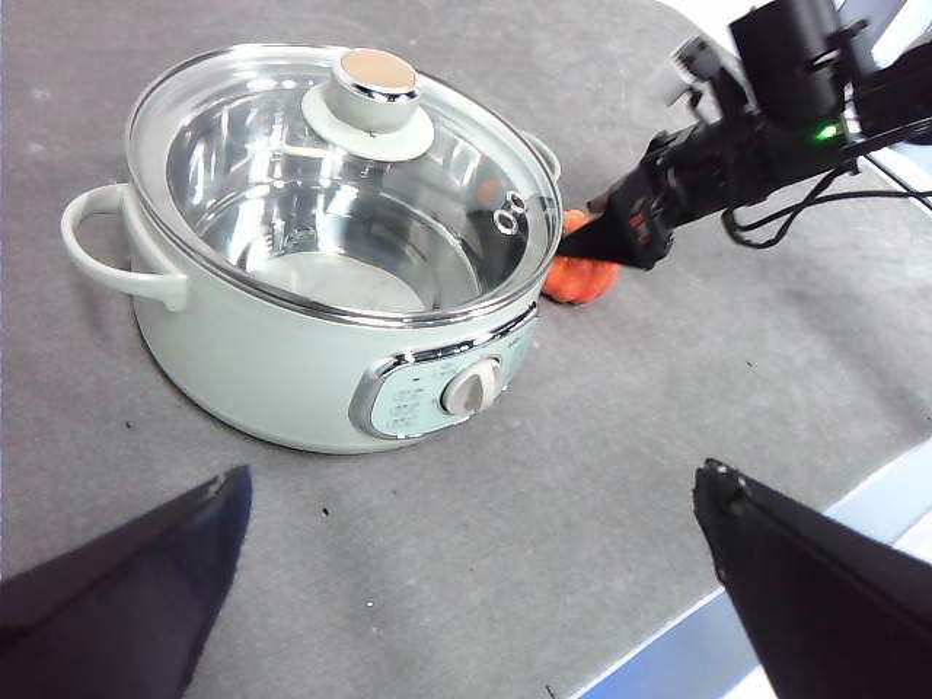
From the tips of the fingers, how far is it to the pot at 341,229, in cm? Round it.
About 40 centimeters.
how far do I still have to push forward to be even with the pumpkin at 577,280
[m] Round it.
About 0.41 meters.
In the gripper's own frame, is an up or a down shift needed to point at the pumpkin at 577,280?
Down.
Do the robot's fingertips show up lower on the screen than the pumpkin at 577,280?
Yes.
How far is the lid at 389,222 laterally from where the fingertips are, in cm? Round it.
7 centimeters left.
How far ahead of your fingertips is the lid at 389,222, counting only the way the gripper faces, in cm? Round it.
About 38 centimeters.
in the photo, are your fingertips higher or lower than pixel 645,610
Higher.
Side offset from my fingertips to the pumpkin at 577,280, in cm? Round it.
8 centimeters right.
